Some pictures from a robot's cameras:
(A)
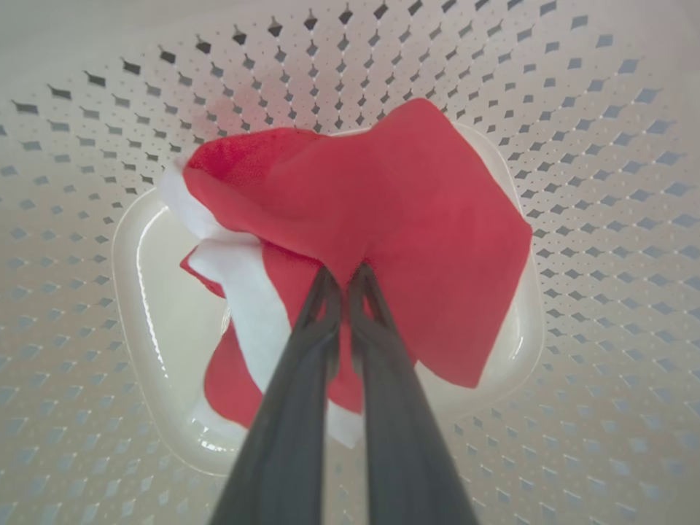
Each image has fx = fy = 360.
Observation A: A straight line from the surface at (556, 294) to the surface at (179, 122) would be twenty-five centimetres long.
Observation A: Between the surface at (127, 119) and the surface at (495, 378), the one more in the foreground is the surface at (127, 119).
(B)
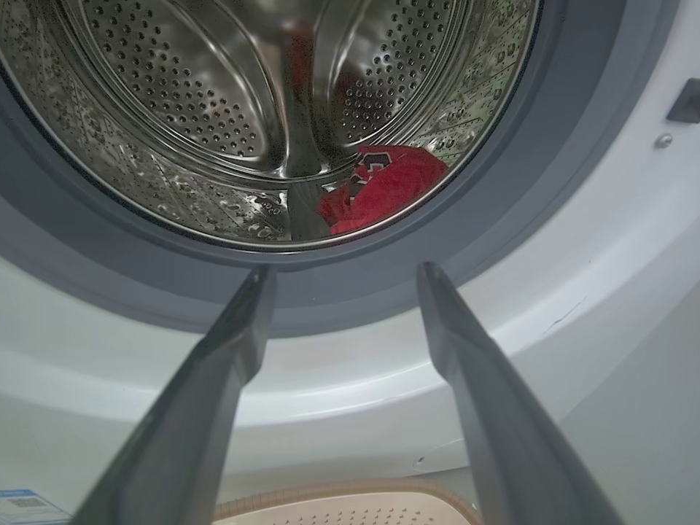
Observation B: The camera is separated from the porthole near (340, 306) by twenty-four centimetres.
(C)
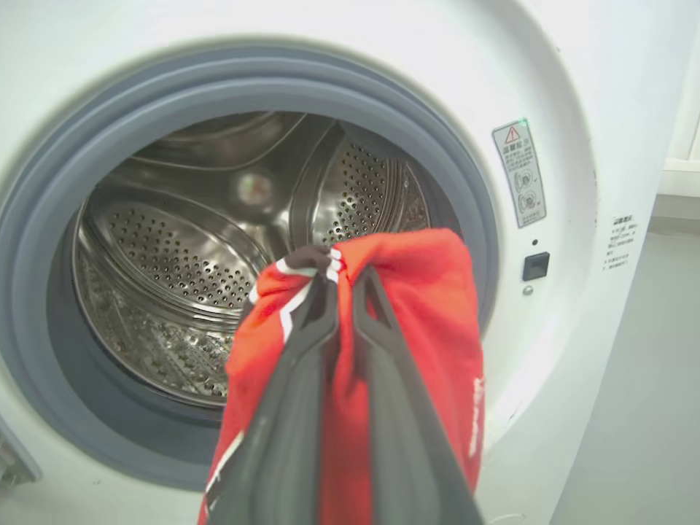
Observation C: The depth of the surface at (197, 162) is fifty-three centimetres.
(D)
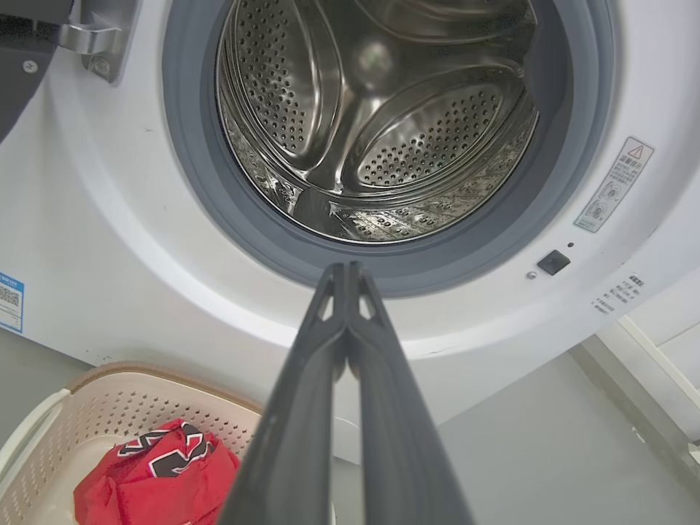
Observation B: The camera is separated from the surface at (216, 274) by twenty-five centimetres.
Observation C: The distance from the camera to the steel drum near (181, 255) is sixty-one centimetres.
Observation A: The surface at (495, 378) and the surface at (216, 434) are nineteen centimetres apart.
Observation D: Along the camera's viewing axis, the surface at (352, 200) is seventy-four centimetres out.
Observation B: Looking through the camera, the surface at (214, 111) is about fifty-one centimetres away.
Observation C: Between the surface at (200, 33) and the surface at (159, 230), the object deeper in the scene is the surface at (159, 230).
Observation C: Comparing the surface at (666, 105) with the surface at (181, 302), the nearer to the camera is the surface at (666, 105).
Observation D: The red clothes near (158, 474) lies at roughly thirty-five centimetres from the camera.
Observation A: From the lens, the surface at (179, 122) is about seventeen centimetres away.
